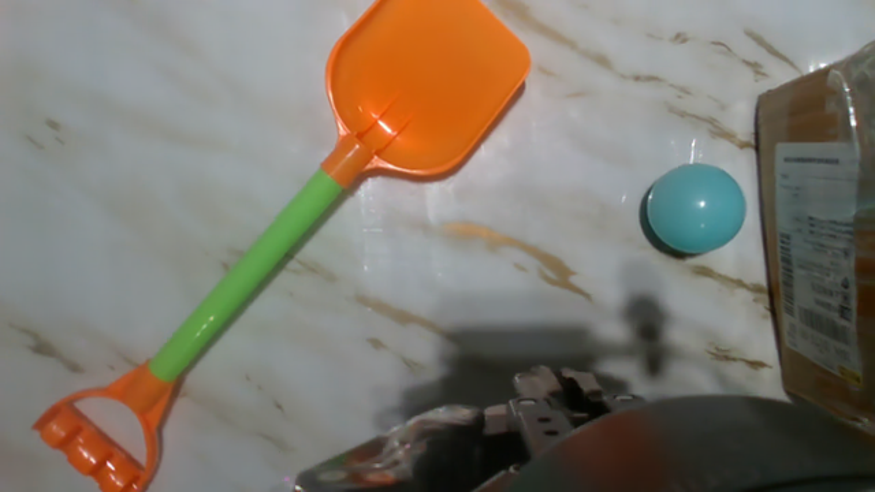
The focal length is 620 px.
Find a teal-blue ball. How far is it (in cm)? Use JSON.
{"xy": [697, 209], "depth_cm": 36.5}
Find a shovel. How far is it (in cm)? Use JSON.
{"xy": [429, 62], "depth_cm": 38.8}
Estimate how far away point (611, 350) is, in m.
0.415
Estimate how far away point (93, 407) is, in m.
0.410
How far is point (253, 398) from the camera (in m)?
0.412
